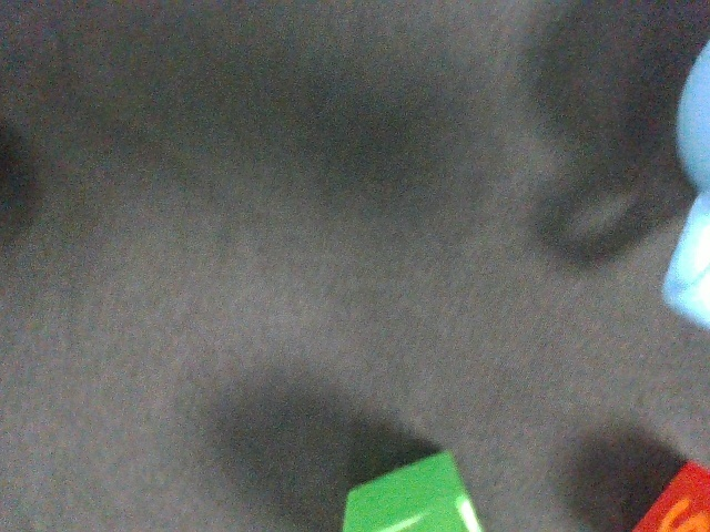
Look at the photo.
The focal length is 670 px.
point (247,197) range from camera (cm) = 19
point (357,47) range from camera (cm) = 19
point (358,405) range from camera (cm) = 19
point (401,461) range from camera (cm) = 19
point (322,201) range from camera (cm) = 19
